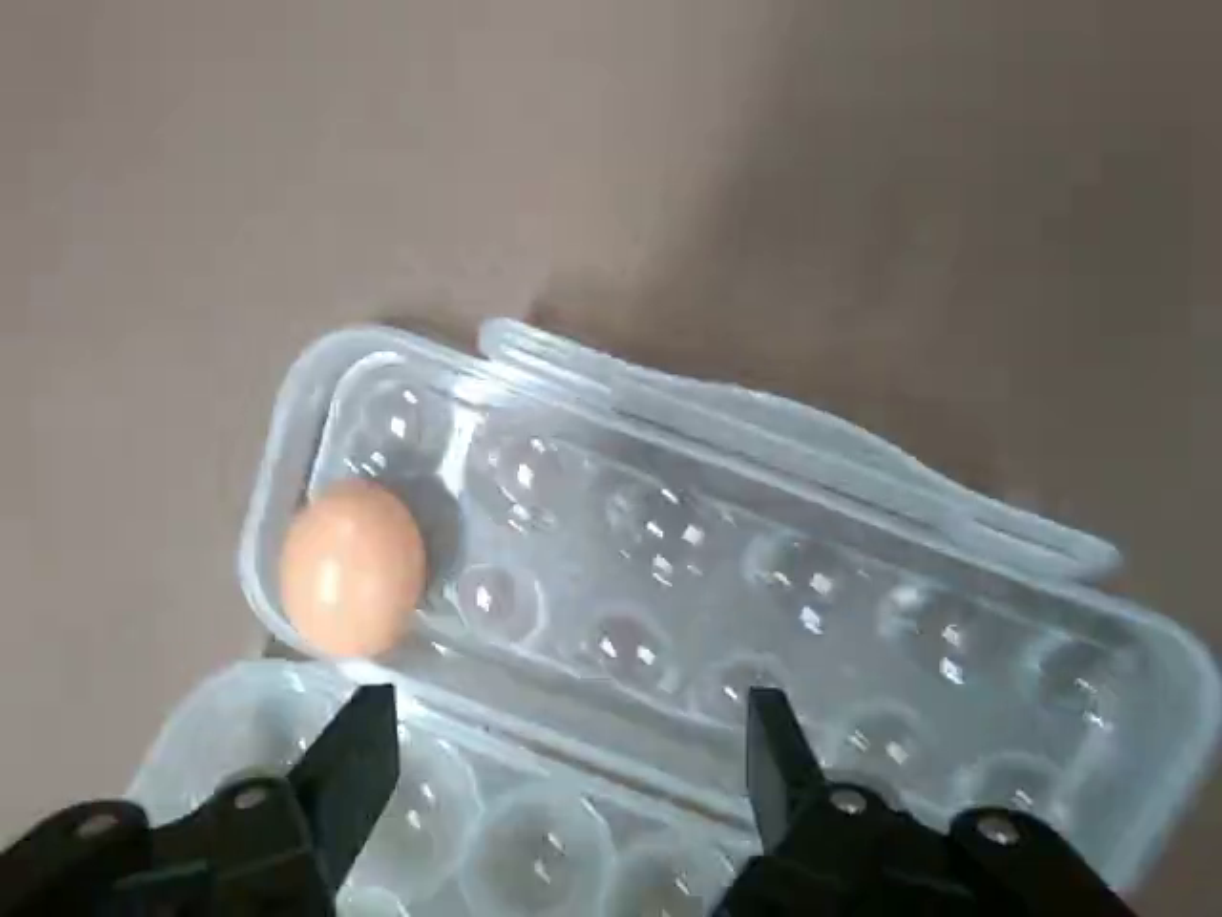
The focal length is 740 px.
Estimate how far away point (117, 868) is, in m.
0.093
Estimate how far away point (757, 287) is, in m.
0.232
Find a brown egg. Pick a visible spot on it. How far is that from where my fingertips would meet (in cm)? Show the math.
Where the fingertips would meet: at (575, 709), depth ≈ 15.6 cm
Brown egg: at (354, 572), depth ≈ 21.5 cm
Forward = object depth - fingertip depth = 21.5 - 15.6 = 5.9 cm
Right of the fingertips ≈ -6.7 cm
Down from the fingertips ≈ -2.1 cm
Distance = √(forward² + right² + down²) = √(5.9² + (-6.7)² + (-2.1)²) = 9.2 cm
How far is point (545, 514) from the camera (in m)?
0.248
